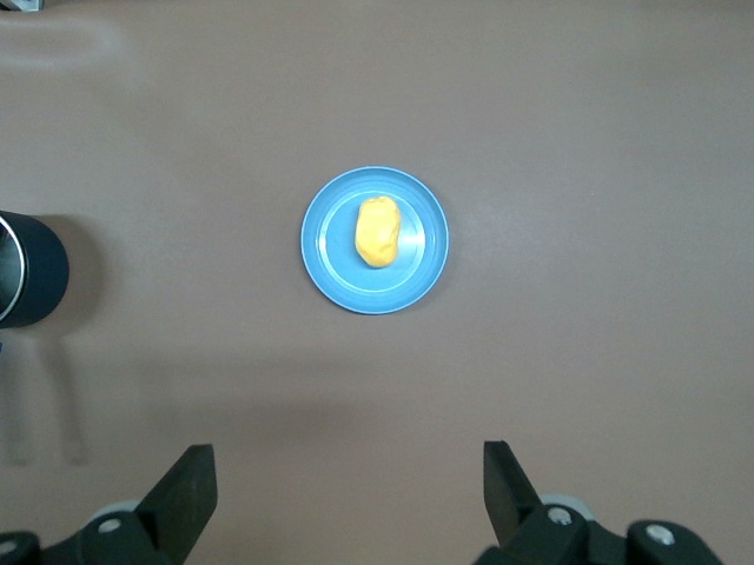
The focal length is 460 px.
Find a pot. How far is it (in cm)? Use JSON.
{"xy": [30, 283], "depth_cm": 57.4}
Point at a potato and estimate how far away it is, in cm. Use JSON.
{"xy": [377, 232], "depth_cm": 57.7}
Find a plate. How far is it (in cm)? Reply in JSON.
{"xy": [424, 253], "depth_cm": 62.4}
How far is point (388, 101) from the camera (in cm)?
63.3
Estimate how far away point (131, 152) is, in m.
0.638
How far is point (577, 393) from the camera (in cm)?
63.0
